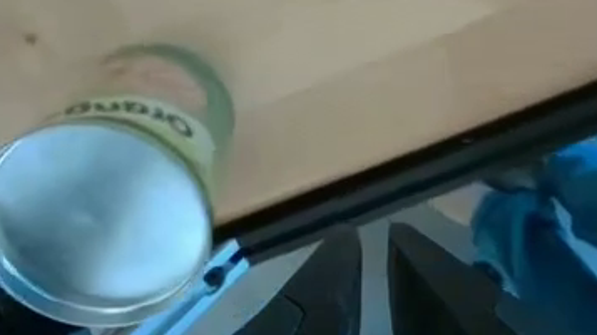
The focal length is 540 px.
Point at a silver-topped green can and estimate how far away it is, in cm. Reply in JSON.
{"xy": [94, 215], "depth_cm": 15.7}
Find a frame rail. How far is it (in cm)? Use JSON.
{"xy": [530, 133], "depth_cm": 26.0}
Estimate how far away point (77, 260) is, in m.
0.162
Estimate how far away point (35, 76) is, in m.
0.236
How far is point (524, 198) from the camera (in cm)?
107.3
